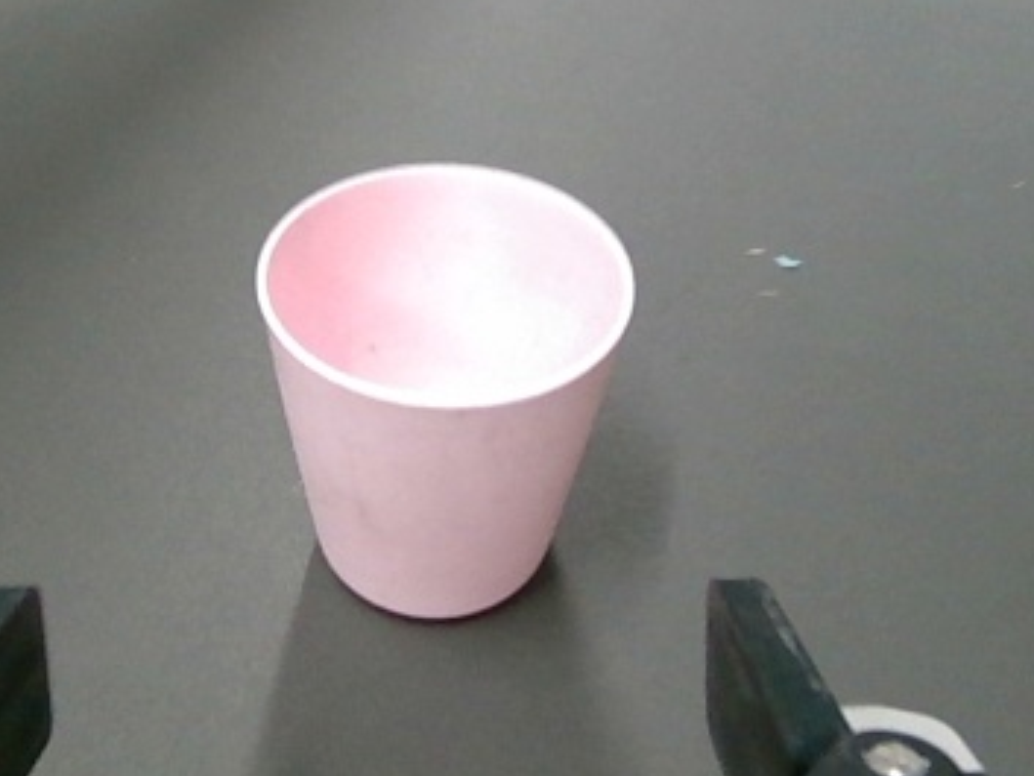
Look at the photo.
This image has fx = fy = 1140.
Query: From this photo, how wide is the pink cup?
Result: 0.067 m.
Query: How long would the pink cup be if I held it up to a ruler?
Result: 0.099 m.
